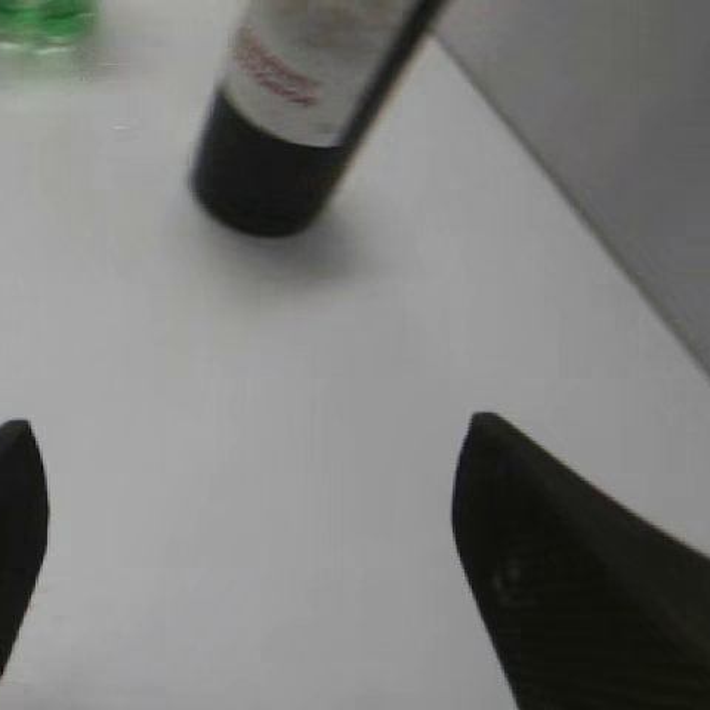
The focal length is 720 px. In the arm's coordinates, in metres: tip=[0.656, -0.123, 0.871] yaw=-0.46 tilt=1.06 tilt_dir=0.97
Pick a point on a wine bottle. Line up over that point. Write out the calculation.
Wine bottle: pixel (298, 110)
Going straight down, the gripper lands at: (164, 624)
Error right in the picture: about 0.028 m
Error up in the picture: about 0.155 m
Picture right, in the arm's axes = (cos(yaw), sin(yaw)) = (cos(-0.46), sin(-0.46)) = (0.896, -0.444)
Picture up, in the arm's axes = (-sin(yaw), cos(yaw)) = (0.444, 0.896)
Move = error right * picture right + error up * picture up = 0.028 * (0.896, -0.444) + 0.155 * (0.444, 0.896) = (0.094, 0.126) m
Goal = tip + move = (0.656, -0.123) + (0.094, 0.126) = (0.750, 0.003) m
Length of the move = sqrt(0.094^2 + 0.126^2) = 0.157 m
Already lined up (within 0.02 m)? 0.157 >= 0.02, so no
